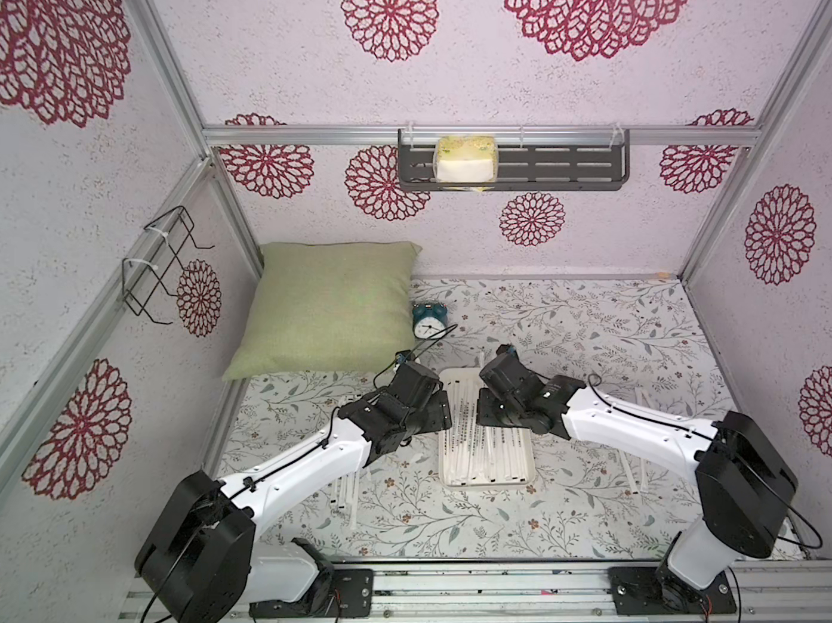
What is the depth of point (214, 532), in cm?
41.2
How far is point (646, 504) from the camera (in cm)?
85.5
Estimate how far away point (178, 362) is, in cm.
91.4
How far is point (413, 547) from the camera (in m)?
0.809
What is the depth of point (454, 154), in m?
0.922
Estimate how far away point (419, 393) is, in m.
0.669
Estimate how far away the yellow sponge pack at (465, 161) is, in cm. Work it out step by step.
Edge pixels: (465, 135), (465, 187)
Physical span ≈ 10.9 cm
Span in pixels = 187 − 135 = 52 px
Focal length ≈ 440 px
Distance from the camera = focal length × physical span ÷ span in pixels = 440 × 10.9 ÷ 52 = 92.2 cm
